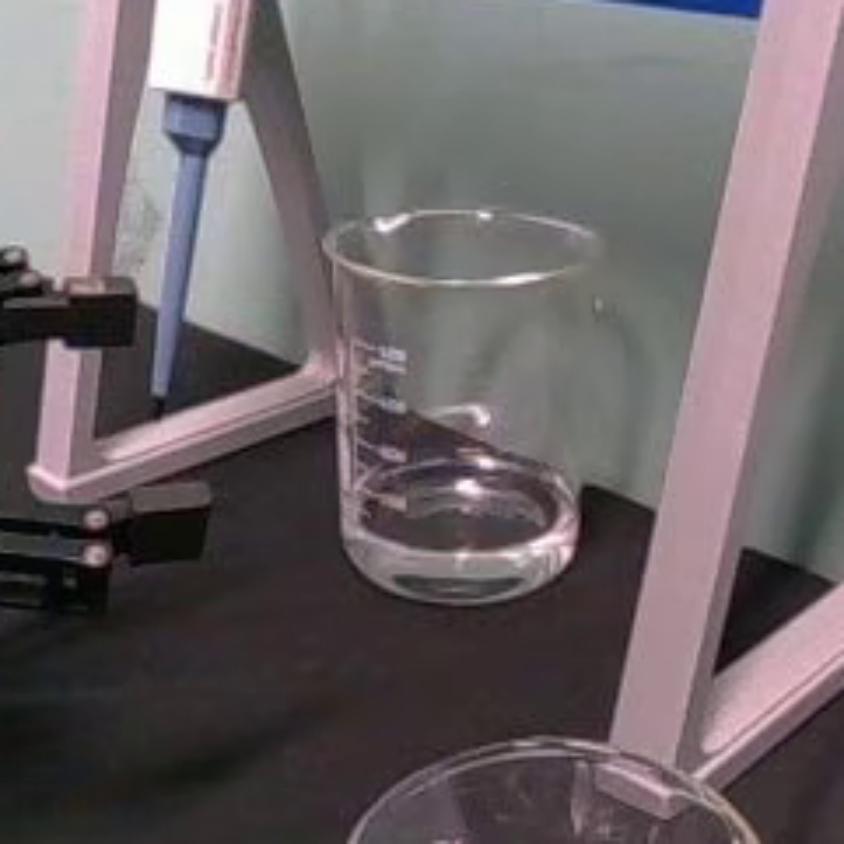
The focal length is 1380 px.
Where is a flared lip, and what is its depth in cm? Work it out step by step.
Position in the image: (583, 239)
Endpoints: (323, 248), (600, 248)
Size in the image = 600 − 323 = 277 px
Real size ≈ 9.4 cm
Depth = focal length × real size ÷ size in the image = 1380 × 9.4 ÷ 277 = 46.8 cm
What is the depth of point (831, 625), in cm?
43.9
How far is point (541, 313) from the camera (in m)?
0.435
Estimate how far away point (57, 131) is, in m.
0.770
